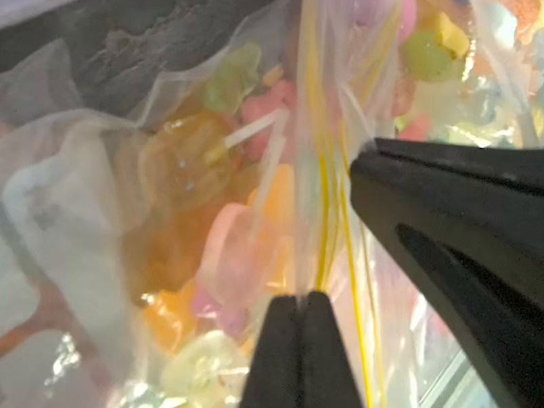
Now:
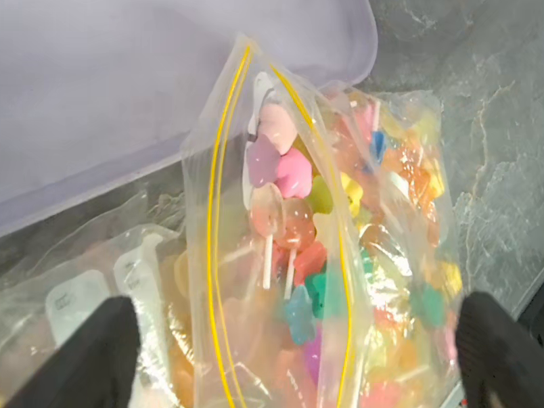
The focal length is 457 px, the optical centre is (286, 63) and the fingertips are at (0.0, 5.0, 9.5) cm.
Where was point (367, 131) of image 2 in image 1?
out of view
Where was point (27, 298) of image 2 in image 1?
out of view
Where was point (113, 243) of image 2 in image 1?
[2, 144]
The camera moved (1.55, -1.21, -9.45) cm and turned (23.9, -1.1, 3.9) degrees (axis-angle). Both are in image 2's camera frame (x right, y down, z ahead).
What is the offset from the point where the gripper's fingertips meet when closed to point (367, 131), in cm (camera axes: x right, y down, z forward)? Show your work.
Same point in image 1: out of view, so can't triangulate
Depth ~ 24.2 cm
Right of the camera ~ 4.3 cm
Down from the camera ~ 3.4 cm
From the fingertips = (right, down, depth) - fingertips = (4.3, 3.4, 24.2) - (0.0, 5.0, 9.5) = (4.3, -1.6, 14.7) cm
Between the fingers? no
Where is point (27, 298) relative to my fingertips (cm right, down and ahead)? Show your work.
Same point in image 1: out of view, so can't triangulate
Depth ~ 14.6 cm
Right of the camera ~ -8.3 cm
Down from the camera ~ 7.1 cm
From the fingertips = (right, down, depth) - fingertips = (-8.3, 7.1, 14.6) - (0.0, 5.0, 9.5) = (-8.3, 2.1, 5.1) cm
Between the fingers? no
